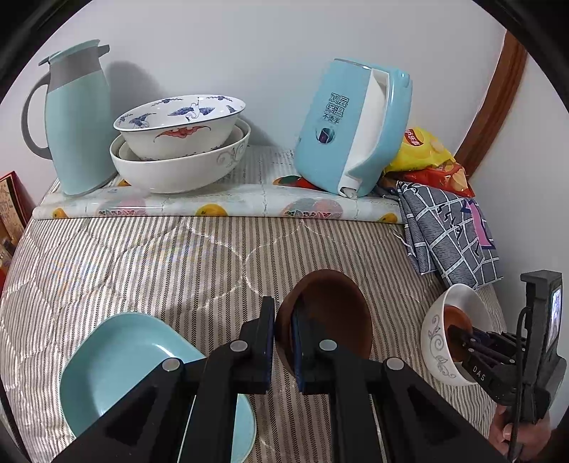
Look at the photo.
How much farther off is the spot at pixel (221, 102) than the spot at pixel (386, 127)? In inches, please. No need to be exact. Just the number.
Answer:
4
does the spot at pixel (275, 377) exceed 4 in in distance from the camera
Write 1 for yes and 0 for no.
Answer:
1
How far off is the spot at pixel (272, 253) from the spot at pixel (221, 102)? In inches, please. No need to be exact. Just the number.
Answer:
10
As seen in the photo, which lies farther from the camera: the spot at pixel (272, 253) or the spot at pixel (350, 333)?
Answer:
spot at pixel (272, 253)
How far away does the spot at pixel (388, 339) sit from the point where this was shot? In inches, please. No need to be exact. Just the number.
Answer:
8
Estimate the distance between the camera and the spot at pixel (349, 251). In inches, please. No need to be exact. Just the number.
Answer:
10
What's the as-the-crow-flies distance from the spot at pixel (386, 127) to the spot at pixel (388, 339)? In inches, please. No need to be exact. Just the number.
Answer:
9
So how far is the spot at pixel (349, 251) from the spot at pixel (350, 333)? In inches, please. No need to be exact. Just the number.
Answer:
6
